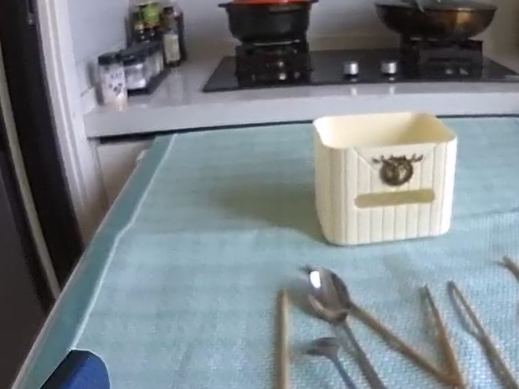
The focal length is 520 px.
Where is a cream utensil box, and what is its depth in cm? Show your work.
Position in the image: (383, 166)
Opposite edges: (316, 181), (454, 175)
Size in pixels = sqrt((454 - 316)^2 + (181 - 175)^2) = 138 px
True size: about 16.4 cm
Distance = focal length * true size / size in pixels = 520 * 16.4 / 138 = 61.8 cm
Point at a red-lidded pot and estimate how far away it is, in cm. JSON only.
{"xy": [272, 12], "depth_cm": 115.9}
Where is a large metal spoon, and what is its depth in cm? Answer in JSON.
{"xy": [327, 295], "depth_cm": 50.9}
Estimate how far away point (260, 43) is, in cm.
122.1
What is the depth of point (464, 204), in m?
0.715
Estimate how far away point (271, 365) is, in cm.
44.5
